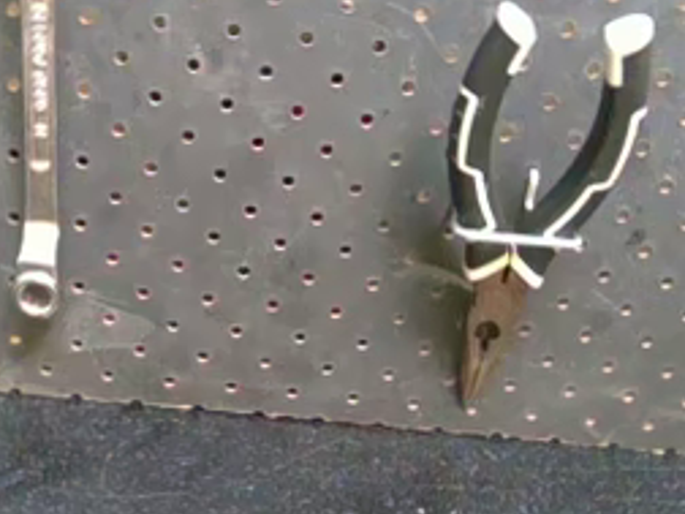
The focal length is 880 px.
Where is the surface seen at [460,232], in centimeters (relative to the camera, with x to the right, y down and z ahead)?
(4.0, -0.8, 31.4)

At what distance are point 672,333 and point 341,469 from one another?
0.146 m

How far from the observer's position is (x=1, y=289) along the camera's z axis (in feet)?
1.121

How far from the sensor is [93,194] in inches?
13.03

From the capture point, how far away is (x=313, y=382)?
0.371 m

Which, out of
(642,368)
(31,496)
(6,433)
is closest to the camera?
(31,496)

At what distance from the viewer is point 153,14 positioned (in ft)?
1.015

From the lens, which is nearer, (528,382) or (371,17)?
(371,17)

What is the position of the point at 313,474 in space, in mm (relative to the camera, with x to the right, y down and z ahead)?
(-12, 86, 346)

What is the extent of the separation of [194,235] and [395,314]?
8.8 cm

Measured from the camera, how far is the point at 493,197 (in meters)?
0.319

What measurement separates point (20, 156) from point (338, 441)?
171mm

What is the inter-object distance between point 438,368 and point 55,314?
0.160 meters

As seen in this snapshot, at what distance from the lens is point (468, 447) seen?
0.379m

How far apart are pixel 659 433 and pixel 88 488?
24.3 centimetres

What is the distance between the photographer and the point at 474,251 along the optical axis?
12.65 inches

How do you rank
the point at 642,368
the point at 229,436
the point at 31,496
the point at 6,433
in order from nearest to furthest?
the point at 31,496, the point at 6,433, the point at 229,436, the point at 642,368

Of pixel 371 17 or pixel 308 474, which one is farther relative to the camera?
pixel 308 474

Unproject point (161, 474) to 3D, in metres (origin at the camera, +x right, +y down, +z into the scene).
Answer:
(-0.070, 0.084, 0.330)

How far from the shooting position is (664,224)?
35.9 cm

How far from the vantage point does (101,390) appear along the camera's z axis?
0.363m

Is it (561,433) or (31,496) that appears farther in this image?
(561,433)

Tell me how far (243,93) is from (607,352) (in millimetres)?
183
